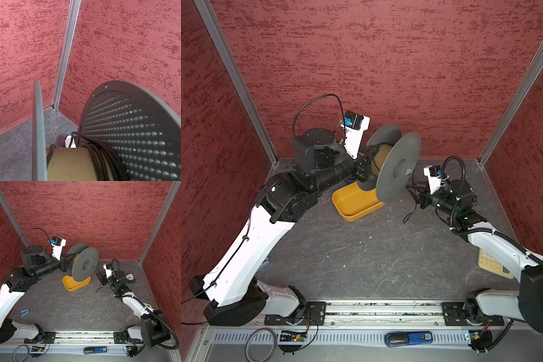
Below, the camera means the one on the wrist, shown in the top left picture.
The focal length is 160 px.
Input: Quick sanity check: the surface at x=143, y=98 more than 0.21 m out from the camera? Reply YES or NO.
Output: NO
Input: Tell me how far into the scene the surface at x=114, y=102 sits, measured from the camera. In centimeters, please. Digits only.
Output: 13.9
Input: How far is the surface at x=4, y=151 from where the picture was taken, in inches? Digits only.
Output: 24.2
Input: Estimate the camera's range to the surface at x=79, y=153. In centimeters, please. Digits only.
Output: 12.7
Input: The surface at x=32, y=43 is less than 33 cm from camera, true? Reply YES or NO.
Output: NO
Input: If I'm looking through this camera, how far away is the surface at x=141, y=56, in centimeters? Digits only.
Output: 70.8
